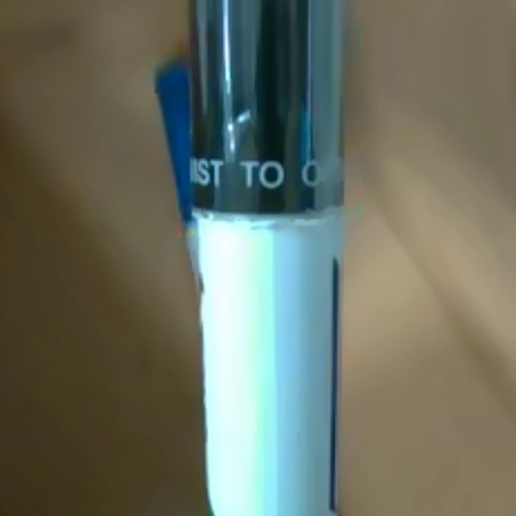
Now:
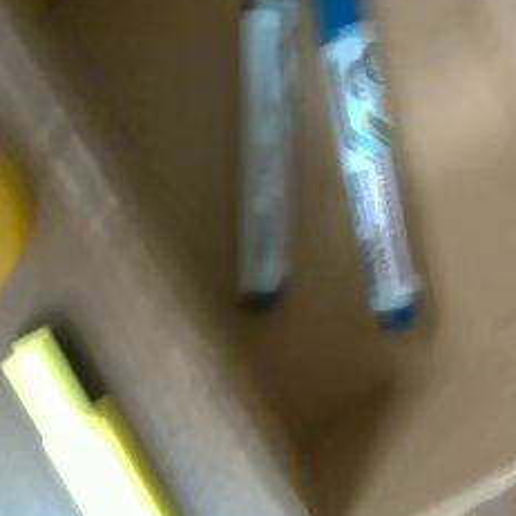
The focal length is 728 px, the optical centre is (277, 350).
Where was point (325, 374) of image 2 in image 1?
out of view
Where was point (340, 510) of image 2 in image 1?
out of view
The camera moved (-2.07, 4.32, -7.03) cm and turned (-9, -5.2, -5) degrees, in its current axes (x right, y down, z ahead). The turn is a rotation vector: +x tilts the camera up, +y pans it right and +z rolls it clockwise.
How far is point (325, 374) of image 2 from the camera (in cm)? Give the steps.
Match in image 1: out of view, so can't triangulate
Estimated depth ≈ 27.8 cm
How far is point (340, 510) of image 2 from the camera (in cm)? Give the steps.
Match in image 1: out of view, so can't triangulate
Estimated depth ≈ 21.3 cm
